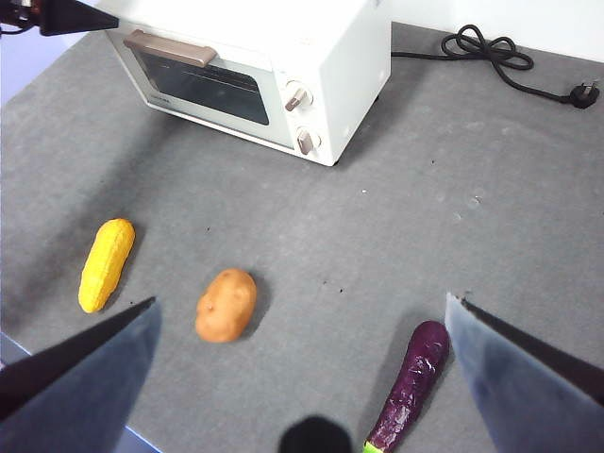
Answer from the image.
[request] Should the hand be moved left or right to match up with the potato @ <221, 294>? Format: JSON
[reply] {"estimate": "left"}
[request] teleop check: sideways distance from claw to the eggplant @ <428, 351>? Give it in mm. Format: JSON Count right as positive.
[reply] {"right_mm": 27}
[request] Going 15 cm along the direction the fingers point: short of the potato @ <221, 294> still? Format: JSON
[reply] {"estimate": true}
